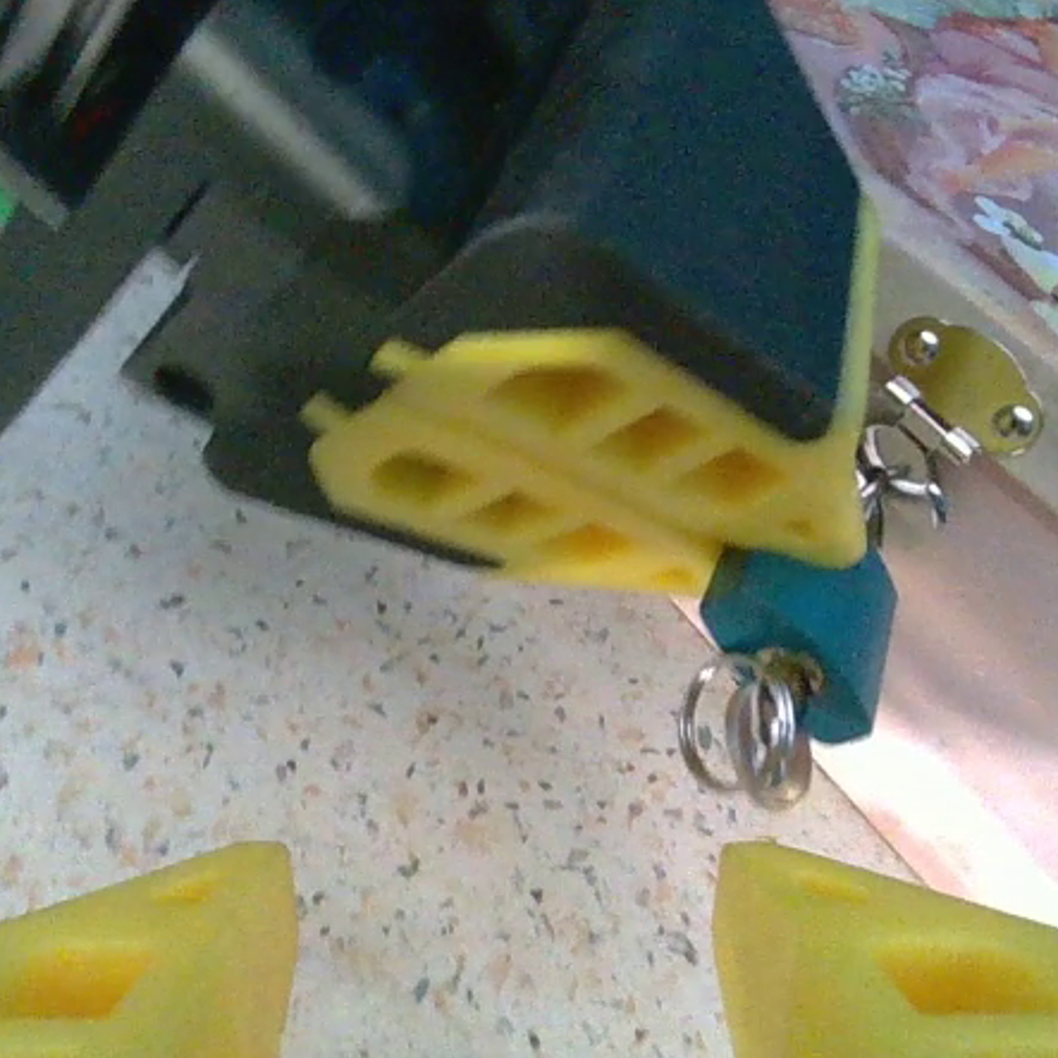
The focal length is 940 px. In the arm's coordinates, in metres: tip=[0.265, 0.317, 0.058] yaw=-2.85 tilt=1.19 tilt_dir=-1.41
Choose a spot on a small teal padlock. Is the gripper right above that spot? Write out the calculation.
Small teal padlock: pixel (810, 631)
Where the gripper would land: (399, 1013)
Gap right in the picture ≈ 0.029 m
Gap up in the picture ≈ 0.024 m
Picture right, in the arm's axes = (cos(yaw), sin(yaw)) = (cos(-2.85), sin(-2.85)) = (-0.958, -0.287)
Picture up, in the arm's axes = (-sin(yaw), cos(yaw)) = (0.287, -0.958)
Move = gap right × picture right + gap up × picture up = 0.029 × (-0.958, -0.287) + 0.024 × (0.287, -0.958) = (-0.021, -0.031) m
New position = tip + move = (0.265, 0.317) + (-0.021, -0.031) = (0.244, 0.286) m
Distance to move = √((-0.021)² + (-0.031)²) = 0.037 m
Lined up (within 0.02 m)? 0.037 ≥ 0.02, so no
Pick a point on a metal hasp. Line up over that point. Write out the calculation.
Metal hasp: pixel (966, 390)
Where the gripper would land: (399, 1013)
Gap right in the picture ≈ 0.056 m
Gap up in the picture ≈ 0.062 m
Picture right, in the arm's axes = (cos(yaw), sin(yaw)) = (cos(-2.85), sin(-2.85)) = (-0.958, -0.287)
Picture up, in the arm's axes = (-sin(yaw), cos(yaw)) = (0.287, -0.958)
Move = gap right × picture right + gap up × picture up = 0.056 × (-0.958, -0.287) + 0.062 × (0.287, -0.958) = (-0.036, -0.075) m
New position = tip + move = (0.265, 0.317) + (-0.036, -0.075) = (0.229, 0.242) m
Distance to move = √((-0.036)² + (-0.075)²) = 0.083 m
Lined up before the move (within 0.02 m)? 0.083 ≥ 0.02, so no
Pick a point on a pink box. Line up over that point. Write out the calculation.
Pink box: pixel (1013, 103)
Where the gripper would land: (399, 1013)
Gap right in the picture ≈ 0.090 m
Gap up in the picture ≈ 0.142 m
Picture right, in the arm's axes = (cos(yaw), sin(yaw)) = (cos(-2.85), sin(-2.85)) = (-0.958, -0.287)
Picture up, in the arm's axes = (-sin(yaw), cos(yaw)) = (0.287, -0.958)
Move = gap right × picture right + gap up × picture up = 0.090 × (-0.958, -0.287) + 0.142 × (0.287, -0.958) = (-0.045, -0.162) m
New position = tip + move = (0.265, 0.317) + (-0.045, -0.162) = (0.220, 0.155) m
Distance to move = √((-0.045)² + (-0.162)²) = 0.168 m
Lined up before the move (within 0.02 m)? 0.168 ≥ 0.02, so no
